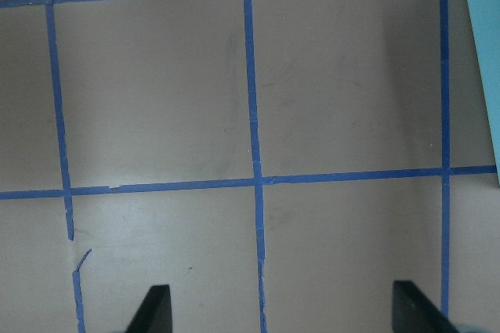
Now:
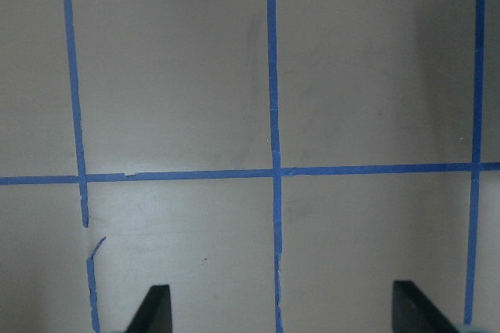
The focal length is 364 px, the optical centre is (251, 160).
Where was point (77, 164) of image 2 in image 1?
[61, 178]
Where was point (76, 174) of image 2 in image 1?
[61, 188]
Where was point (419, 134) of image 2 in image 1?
[392, 142]
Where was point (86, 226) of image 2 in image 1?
[72, 238]
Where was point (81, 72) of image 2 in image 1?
[65, 88]
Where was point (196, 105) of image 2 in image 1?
[178, 118]
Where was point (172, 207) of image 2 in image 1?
[157, 218]
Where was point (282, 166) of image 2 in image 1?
[263, 175]
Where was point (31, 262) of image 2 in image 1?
[17, 277]
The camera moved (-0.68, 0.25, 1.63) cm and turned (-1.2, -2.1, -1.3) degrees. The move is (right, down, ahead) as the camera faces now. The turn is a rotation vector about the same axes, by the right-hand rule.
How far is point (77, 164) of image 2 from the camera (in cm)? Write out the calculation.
In image 1: (61, 178)
Lens distortion: small
With the camera's turn undone = (61, 178) rotated by (1.2, 2.1, 1.3) degrees = (78, 166)
Parallax in y = 166 - 164 = 2 px, too small to triangulate
Estimated depth: about 46.2 cm
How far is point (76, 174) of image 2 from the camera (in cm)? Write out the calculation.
In image 1: (61, 188)
Lens distortion: small
With the camera's turn undone = (61, 188) rotated by (1.2, 2.1, 1.3) degrees = (77, 176)
Parallax in y = 176 - 174 = 2 px, too small to triangulate
Estimated depth: about 46.4 cm
